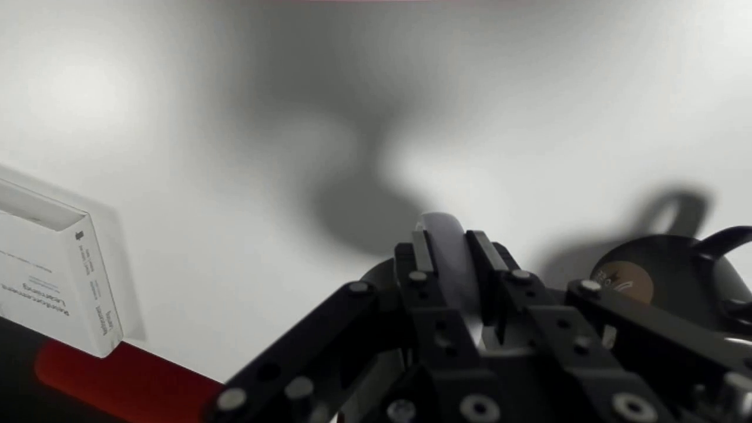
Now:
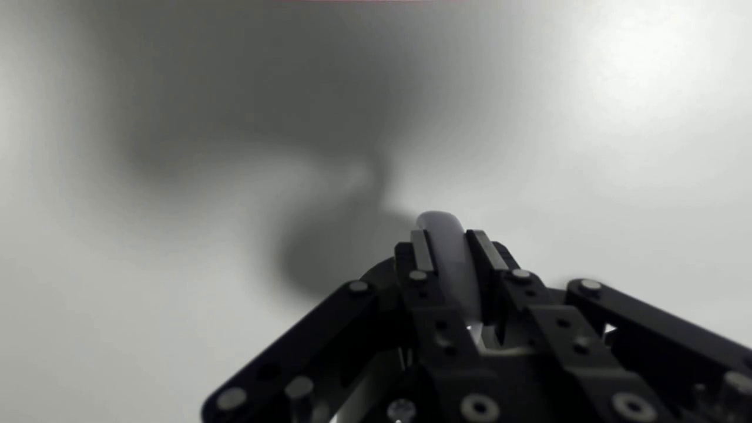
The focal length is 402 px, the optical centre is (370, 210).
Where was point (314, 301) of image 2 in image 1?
[390, 213]
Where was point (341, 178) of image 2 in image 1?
[409, 85]
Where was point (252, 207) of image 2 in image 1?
[329, 123]
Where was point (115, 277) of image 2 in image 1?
[222, 198]
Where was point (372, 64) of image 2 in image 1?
out of view
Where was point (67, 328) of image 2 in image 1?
[190, 245]
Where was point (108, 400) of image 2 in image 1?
[226, 309]
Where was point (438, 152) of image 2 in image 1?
[507, 46]
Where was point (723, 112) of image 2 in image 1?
out of view
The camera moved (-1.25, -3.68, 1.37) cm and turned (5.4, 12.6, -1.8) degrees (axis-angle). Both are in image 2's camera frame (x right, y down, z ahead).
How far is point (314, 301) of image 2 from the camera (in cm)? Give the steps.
Match in image 1: (390, 213)
Lens distortion: small
Corrected for the turn = (390, 213) rotated by (-5.4, -12.6, 1.8) degrees = (300, 251)
Parallax in y = 251 − 301 = -50 px
Pixels from centre = 251 − 210 = 41 px
Depth = (focal length × move down − pixels from centre × move ahead) ÷ parallax = (402 × (-3.68) − 41 × 1.37) ÷ (-50) = (-1479.36 − 56.17) ÷ (-50) = -1535.53 ÷ (-50) = 30.7 cm
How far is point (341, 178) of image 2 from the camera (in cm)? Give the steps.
Match in image 1: (409, 85)
Lens distortion: small
Corrected for the turn = (409, 85) rotated by (-5.4, -12.6, 1.8) degrees = (324, 125)
Parallax in y = 125 − 178 = -53 px
Pixels from centre = 125 − 210 = -85 px
Depth = (focal length × move down − pixels from centre × move ahead) ÷ parallax = (402 × (-3.68) − (-85) × 1.37) ÷ (-53) = (-1479.36 − (-116.45)) ÷ (-53) = -1362.91 ÷ (-53) = 25.7 cm
